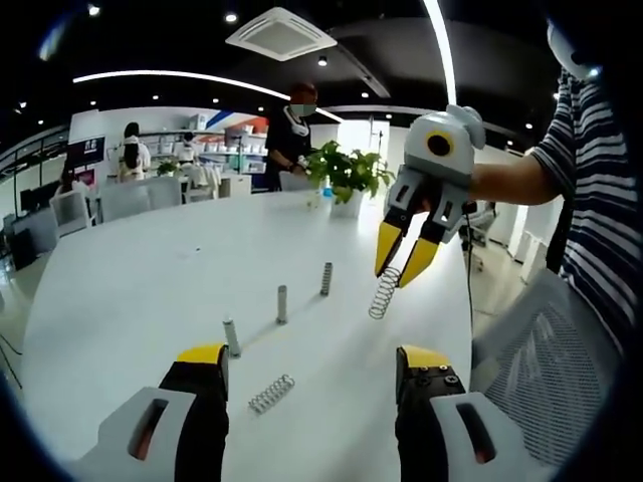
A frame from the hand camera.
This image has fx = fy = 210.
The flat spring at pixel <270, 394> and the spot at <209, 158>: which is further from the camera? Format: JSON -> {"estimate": "spot at <209, 158>"}
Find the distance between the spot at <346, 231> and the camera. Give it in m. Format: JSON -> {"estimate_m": 0.705}
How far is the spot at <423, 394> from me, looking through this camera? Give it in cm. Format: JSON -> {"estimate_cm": 6.0}
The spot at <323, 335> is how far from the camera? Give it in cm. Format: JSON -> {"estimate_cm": 26.3}
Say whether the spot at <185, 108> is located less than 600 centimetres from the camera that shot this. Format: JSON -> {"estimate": true}
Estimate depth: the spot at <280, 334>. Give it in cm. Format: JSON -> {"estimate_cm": 25.6}
